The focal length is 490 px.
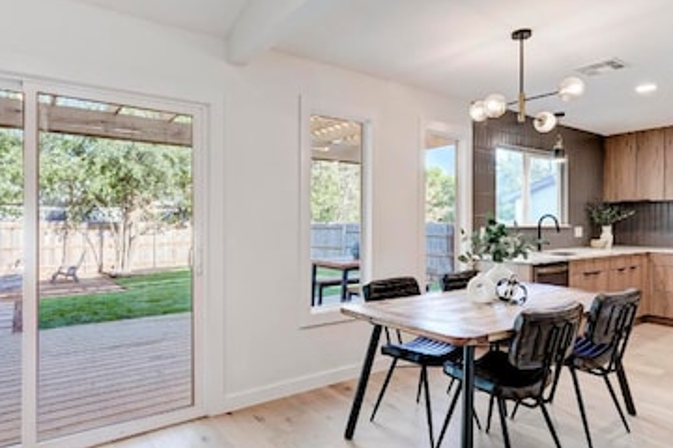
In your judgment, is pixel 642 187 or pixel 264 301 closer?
pixel 264 301

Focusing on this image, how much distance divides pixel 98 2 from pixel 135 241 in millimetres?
1353

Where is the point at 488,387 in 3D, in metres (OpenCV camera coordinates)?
(0.72, 0.77, 2.32)

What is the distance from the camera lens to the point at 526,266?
4.39 m

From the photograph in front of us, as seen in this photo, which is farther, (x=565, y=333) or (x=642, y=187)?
(x=642, y=187)

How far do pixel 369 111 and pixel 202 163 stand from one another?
1455mm

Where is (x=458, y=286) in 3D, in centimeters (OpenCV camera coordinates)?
(89, 45, 353)

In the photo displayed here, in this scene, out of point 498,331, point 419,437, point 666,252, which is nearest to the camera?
point 498,331

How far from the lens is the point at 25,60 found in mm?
2445

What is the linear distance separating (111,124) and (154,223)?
0.64 m

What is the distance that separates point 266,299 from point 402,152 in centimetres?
170

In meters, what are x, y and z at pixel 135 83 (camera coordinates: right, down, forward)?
(-1.14, -0.81, 2.77)

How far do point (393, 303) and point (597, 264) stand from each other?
311 cm

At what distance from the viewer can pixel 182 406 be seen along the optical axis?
122 inches

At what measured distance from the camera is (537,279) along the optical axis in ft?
14.6

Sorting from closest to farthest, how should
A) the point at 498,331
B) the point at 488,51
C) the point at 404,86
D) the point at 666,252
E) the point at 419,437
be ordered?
1. the point at 498,331
2. the point at 419,437
3. the point at 488,51
4. the point at 404,86
5. the point at 666,252

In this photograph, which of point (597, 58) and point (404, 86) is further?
point (404, 86)

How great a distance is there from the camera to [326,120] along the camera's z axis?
12.3 ft

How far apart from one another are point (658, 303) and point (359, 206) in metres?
3.95

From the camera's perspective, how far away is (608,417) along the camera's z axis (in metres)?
3.04

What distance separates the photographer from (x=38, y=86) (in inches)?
99.3

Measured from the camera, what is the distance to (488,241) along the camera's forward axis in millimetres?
2894

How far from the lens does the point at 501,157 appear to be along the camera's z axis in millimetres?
5134
